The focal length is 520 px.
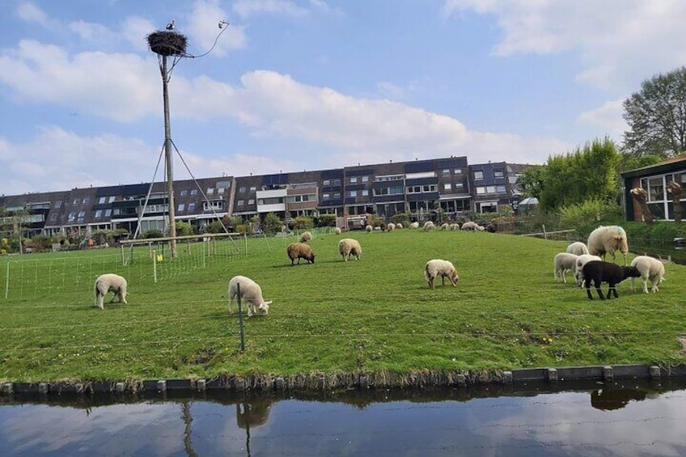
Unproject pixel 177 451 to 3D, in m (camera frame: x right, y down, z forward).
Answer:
(-2.59, 3.50, 8.21)

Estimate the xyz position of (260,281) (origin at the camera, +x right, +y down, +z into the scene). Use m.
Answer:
(-3.27, 2.08, 20.67)

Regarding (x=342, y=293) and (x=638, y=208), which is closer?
(x=342, y=293)

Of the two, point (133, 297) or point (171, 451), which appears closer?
point (171, 451)

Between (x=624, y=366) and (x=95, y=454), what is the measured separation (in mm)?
9471

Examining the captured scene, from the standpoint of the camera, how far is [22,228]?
74562mm

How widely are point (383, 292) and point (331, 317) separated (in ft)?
11.2

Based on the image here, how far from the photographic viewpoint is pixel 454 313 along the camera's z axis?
41.6ft

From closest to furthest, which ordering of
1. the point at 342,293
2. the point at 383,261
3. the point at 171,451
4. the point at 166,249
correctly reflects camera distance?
the point at 171,451
the point at 342,293
the point at 383,261
the point at 166,249

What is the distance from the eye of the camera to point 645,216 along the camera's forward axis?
109 feet

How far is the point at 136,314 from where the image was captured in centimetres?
1520

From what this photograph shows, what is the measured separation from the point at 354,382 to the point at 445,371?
1772 millimetres

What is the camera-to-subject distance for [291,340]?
11766mm

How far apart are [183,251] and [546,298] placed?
98.1 ft

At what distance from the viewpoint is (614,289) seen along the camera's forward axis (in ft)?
44.0

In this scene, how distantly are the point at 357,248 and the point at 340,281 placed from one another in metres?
7.49

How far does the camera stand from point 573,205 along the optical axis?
158 ft

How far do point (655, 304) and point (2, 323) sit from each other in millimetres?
17600

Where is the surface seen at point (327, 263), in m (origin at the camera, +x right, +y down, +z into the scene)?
(-0.77, 1.69, 25.50)

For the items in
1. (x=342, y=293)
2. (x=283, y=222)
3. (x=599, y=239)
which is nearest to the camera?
(x=342, y=293)

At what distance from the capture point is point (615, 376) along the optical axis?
32.6 ft

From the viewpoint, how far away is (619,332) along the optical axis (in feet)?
36.2
